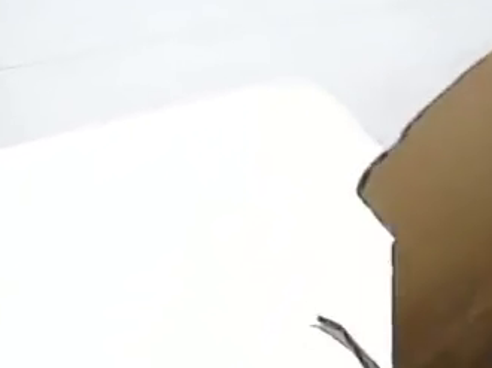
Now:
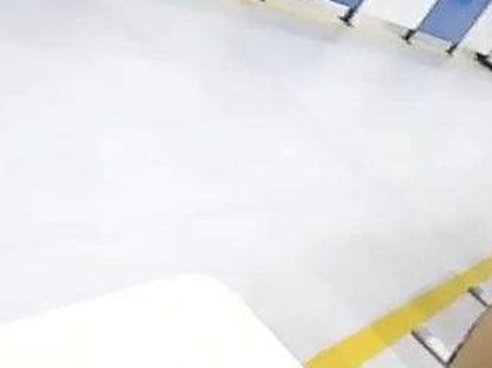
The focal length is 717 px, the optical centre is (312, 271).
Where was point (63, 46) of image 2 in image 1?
out of view
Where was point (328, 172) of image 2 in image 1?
out of view
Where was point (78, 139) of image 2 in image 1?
out of view
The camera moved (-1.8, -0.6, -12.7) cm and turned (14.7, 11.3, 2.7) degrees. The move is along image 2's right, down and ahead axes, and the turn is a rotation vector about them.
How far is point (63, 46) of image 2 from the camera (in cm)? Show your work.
In image 1: out of view, so can't triangulate
Estimated depth ≈ 257.2 cm
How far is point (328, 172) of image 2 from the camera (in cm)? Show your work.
In image 1: out of view, so can't triangulate
Estimated depth ≈ 319.4 cm
